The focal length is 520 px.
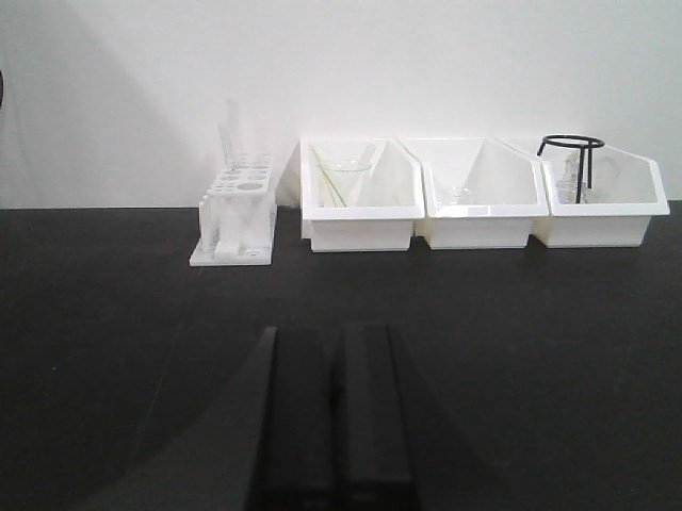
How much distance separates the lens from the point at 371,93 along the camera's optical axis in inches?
32.34

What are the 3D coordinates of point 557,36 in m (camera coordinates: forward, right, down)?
(0.811, 0.350, -0.299)

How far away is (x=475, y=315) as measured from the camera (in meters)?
0.534

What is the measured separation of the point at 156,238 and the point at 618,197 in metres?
0.651

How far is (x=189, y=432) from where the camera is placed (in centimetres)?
7.9

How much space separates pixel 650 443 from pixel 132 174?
75.2cm

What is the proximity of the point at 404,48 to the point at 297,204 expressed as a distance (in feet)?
0.971

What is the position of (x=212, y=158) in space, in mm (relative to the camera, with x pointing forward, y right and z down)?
(840, -185, -118)

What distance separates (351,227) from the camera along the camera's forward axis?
668 mm

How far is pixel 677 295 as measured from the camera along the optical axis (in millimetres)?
581

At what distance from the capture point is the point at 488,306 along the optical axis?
0.553 metres

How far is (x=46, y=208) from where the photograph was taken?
0.846m

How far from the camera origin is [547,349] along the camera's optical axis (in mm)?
478

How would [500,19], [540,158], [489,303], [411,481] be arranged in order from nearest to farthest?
1. [411,481]
2. [489,303]
3. [540,158]
4. [500,19]

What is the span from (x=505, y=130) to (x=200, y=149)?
1.615 ft

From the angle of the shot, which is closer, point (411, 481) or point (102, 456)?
point (411, 481)

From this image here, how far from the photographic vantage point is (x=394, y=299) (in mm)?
566

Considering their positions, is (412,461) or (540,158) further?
(540,158)

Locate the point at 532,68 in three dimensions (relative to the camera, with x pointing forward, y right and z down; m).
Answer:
(0.826, 0.318, -0.255)

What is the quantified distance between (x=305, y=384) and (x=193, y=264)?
1.869 ft

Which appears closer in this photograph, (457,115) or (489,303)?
(489,303)

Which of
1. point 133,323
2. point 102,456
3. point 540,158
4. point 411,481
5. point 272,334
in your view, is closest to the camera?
point 411,481

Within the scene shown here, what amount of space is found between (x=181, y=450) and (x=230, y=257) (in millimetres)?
580
